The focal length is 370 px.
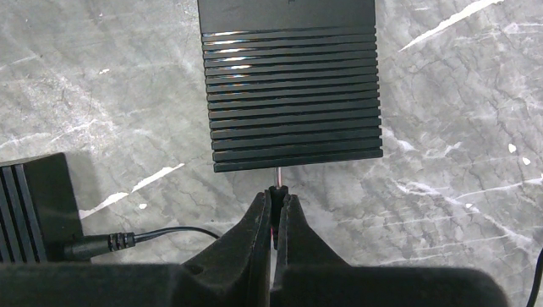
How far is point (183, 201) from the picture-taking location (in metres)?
0.17

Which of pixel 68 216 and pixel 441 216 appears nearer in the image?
pixel 68 216

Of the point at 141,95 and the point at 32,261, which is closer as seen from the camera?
the point at 32,261

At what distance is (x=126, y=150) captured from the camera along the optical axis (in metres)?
0.16

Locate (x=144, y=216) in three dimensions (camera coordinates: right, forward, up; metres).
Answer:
(-0.056, 0.165, -0.028)

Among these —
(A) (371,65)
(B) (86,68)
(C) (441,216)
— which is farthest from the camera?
(C) (441,216)

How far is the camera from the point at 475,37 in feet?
0.55

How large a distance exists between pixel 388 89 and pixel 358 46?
0.131 ft

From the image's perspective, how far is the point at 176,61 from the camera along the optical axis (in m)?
0.16

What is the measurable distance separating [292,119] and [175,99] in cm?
5.5

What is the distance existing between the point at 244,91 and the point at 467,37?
111 mm

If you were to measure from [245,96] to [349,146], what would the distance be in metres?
0.04

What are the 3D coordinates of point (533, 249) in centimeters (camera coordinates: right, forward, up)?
(13.7, 18.2, -5.0)

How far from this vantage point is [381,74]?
0.17 meters

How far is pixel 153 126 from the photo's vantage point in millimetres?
160

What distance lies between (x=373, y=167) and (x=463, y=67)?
64mm

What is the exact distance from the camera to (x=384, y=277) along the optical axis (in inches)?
1.27

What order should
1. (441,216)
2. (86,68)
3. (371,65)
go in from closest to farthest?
(371,65) < (86,68) < (441,216)

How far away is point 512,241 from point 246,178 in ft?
0.46

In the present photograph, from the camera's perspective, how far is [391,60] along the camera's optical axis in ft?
0.54

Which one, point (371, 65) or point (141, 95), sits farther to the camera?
point (141, 95)

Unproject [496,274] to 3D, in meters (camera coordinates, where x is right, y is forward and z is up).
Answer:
(0.117, 0.182, -0.063)

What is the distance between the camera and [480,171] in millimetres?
174
